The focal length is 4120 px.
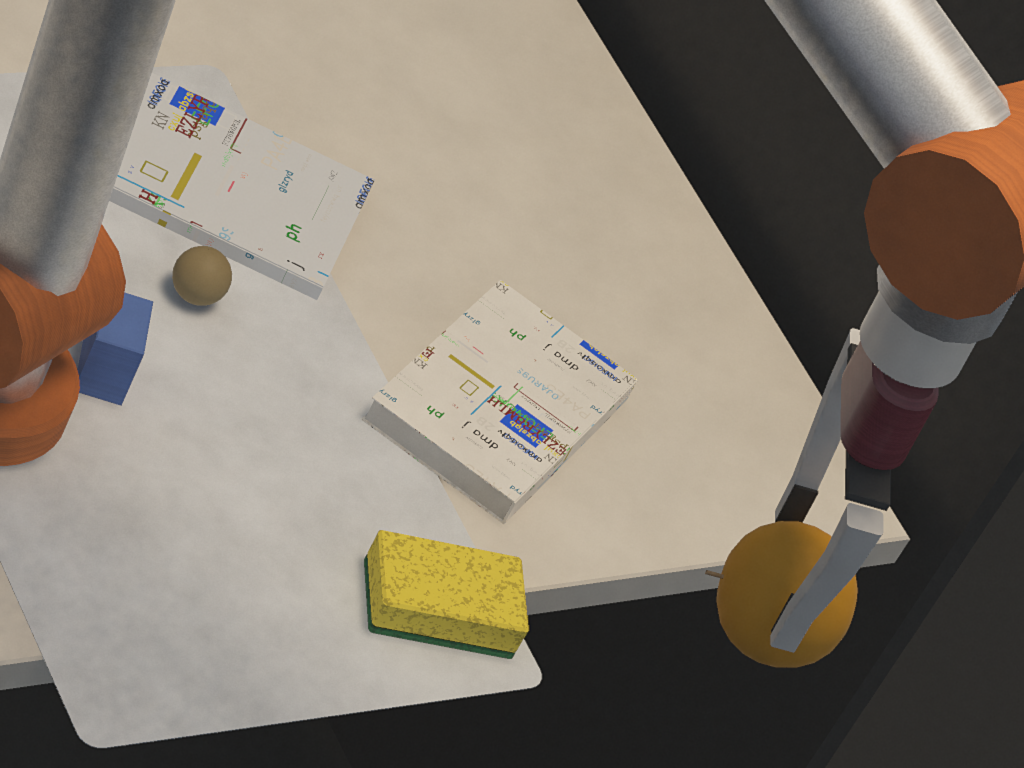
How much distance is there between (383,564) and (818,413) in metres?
0.42

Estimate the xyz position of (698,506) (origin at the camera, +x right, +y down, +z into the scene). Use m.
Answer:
(0.126, 0.083, 2.792)

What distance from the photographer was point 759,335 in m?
2.94

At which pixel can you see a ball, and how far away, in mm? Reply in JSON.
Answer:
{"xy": [202, 275], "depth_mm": 2718}

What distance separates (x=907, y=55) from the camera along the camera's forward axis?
2045mm

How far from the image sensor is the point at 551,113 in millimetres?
3026

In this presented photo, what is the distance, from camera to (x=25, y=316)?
249.0cm

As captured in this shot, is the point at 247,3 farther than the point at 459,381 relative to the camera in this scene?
Yes

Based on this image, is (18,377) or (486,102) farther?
(486,102)

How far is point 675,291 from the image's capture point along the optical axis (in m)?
2.94

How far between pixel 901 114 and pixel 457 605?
65.6 cm

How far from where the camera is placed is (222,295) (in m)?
2.73

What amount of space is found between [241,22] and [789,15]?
3.162 ft

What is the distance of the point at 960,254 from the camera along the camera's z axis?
2.04 m

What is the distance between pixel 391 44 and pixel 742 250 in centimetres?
30.0

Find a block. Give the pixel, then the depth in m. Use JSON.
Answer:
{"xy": [115, 352], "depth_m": 2.622}

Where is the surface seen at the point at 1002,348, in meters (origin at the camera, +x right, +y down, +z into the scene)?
(0.334, -0.024, 2.801)

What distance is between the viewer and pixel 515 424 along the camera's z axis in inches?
108.14
